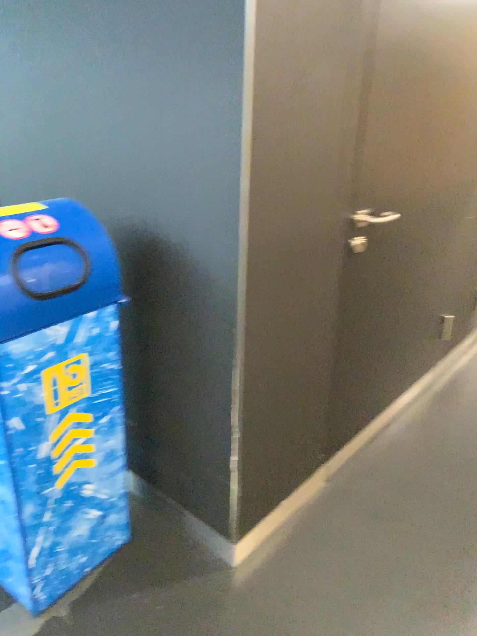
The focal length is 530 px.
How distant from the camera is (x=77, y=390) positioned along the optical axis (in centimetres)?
138

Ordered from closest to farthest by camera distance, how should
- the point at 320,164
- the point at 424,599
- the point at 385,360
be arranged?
the point at 320,164
the point at 424,599
the point at 385,360

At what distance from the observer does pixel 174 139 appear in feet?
4.37

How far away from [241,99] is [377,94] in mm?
598

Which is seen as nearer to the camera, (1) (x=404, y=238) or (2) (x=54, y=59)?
(2) (x=54, y=59)

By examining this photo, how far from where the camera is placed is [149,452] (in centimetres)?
181

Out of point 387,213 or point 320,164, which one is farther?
point 387,213

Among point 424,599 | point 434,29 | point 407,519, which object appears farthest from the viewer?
point 407,519

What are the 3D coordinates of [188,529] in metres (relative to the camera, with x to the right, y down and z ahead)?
(-0.16, 0.74, 1.78)

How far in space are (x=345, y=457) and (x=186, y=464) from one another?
74 centimetres

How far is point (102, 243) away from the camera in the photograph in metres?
1.36

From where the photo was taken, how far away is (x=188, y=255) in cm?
141

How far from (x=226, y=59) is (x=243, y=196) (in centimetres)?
30

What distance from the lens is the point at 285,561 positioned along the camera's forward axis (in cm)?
168

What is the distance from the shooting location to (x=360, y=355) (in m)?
1.96

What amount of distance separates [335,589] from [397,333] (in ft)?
3.34

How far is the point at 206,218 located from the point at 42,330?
0.48 meters

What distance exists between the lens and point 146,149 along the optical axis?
141cm

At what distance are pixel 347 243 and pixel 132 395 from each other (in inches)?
34.4

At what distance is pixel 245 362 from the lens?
1.40 m

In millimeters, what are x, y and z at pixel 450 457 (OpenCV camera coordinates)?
(878, 605, 2182)

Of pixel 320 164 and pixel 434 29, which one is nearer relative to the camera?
pixel 320 164

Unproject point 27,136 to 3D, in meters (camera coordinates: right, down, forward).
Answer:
(-0.71, -0.59, 1.79)
